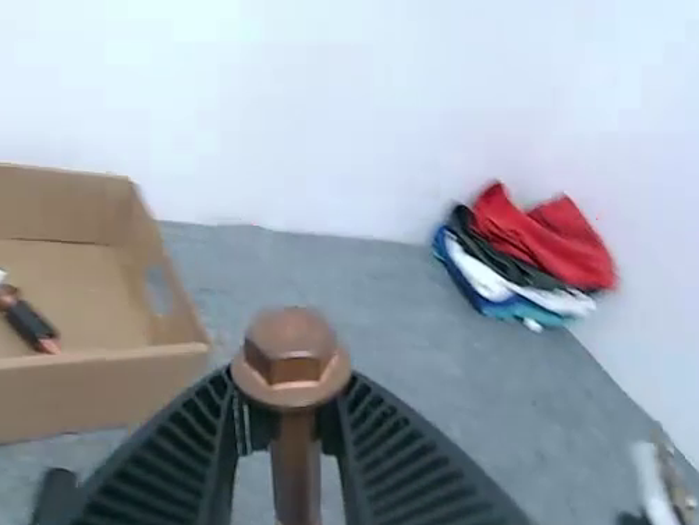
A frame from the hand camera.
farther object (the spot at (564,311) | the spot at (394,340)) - the spot at (564,311)
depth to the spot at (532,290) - 28 in
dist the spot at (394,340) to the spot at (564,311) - 10 in
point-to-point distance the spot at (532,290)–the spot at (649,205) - 6 in
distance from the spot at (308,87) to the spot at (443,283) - 11 in
